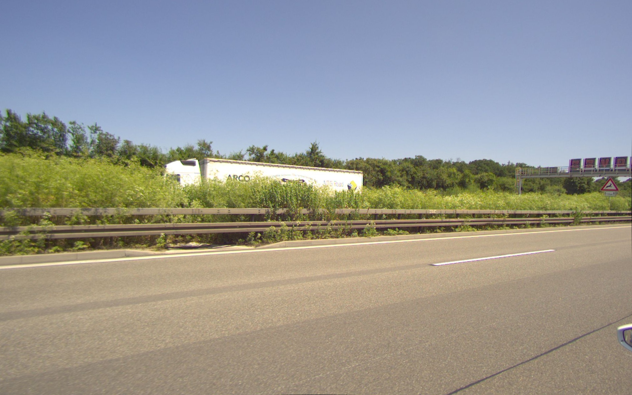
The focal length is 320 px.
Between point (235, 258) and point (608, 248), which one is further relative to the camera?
point (608, 248)

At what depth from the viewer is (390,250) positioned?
9635mm

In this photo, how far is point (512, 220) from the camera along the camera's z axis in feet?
60.7

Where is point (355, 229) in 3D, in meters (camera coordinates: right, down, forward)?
(1.46, 1.15, 12.92)

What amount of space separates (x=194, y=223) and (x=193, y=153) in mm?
27093

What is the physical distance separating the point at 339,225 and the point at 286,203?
211 cm

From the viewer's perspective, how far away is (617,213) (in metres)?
26.5

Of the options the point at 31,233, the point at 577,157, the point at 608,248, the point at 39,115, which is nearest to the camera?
the point at 31,233

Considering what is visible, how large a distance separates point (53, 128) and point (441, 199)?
110 feet

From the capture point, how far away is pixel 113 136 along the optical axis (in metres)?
30.8

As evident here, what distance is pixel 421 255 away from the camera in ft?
29.2

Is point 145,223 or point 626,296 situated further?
point 145,223

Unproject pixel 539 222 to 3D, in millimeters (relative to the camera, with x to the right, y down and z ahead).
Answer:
(13423, 1311, 19640)

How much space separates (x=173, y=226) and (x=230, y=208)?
1.75 meters

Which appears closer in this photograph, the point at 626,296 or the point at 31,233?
the point at 626,296

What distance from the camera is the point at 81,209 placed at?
27.3 feet

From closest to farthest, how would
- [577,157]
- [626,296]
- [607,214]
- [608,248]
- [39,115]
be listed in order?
[626,296], [608,248], [607,214], [39,115], [577,157]

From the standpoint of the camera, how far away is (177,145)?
113ft

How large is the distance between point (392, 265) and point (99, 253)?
7.10 metres

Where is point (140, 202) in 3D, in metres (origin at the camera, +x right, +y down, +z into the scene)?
(-5.08, 0.08, 9.26)

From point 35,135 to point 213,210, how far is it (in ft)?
92.1

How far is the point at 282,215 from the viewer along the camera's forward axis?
443 inches

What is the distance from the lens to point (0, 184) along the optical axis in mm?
7544
